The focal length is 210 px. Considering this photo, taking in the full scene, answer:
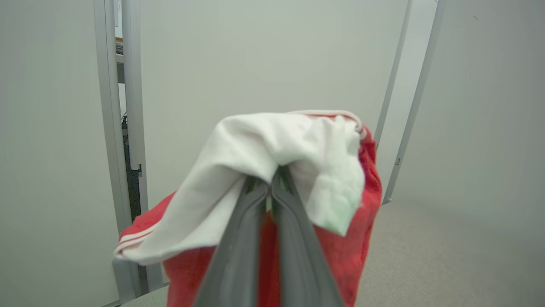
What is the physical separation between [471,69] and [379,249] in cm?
75.8

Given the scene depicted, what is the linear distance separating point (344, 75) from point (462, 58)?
469 millimetres

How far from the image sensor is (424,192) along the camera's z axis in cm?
91.6

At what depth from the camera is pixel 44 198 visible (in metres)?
0.411

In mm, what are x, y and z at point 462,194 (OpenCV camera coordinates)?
(774, 173, 810)

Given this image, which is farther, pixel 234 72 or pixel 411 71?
pixel 411 71

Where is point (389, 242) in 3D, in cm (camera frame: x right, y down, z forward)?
(33.3, 25.5, 57.6)

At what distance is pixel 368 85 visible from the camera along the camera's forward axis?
2.766ft

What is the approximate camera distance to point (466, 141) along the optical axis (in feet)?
2.551

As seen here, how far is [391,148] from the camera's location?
98.3 centimetres

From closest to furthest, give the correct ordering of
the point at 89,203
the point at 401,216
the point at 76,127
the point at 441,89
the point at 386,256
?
the point at 76,127, the point at 89,203, the point at 386,256, the point at 401,216, the point at 441,89

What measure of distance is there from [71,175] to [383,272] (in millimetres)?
716

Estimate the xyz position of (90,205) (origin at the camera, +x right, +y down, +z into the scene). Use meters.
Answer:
(-0.415, 0.124, 0.464)

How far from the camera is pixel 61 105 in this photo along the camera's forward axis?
1.274ft

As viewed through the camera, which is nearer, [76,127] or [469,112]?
[76,127]

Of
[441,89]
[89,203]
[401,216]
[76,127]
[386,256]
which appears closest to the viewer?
[76,127]

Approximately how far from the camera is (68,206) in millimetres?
440

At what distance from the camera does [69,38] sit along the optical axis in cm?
36.6

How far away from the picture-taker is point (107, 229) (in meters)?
0.498

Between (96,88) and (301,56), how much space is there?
0.528 m

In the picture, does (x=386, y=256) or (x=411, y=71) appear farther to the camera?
(x=411, y=71)

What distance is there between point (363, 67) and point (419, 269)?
26.88 inches

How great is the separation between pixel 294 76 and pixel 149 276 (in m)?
0.725
